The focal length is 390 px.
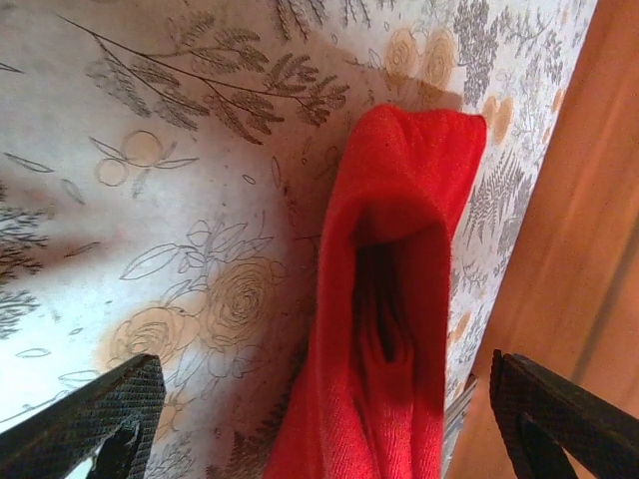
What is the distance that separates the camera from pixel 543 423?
7.4 centimetres

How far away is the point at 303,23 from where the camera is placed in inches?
5.60

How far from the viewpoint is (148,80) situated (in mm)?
108

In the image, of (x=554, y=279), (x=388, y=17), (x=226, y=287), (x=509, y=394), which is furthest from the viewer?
(x=554, y=279)

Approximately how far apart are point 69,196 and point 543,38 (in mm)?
402

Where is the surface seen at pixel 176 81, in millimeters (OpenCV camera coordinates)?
(-42, -46, 114)

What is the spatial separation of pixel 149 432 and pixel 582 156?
0.584 metres

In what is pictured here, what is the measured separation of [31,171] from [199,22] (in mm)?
62

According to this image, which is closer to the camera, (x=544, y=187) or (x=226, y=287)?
(x=226, y=287)

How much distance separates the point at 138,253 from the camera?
123 millimetres

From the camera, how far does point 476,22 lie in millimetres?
244

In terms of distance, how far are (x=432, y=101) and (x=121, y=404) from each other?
0.732 ft

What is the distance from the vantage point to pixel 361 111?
0.608 feet

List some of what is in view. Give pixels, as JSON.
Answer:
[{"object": "red cloth", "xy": [389, 300]}]

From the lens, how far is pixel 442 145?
0.222 metres

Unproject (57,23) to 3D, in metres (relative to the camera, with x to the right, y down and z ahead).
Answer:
(-0.061, -0.050, 0.089)

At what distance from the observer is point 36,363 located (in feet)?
0.361

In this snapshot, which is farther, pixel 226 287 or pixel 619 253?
pixel 619 253
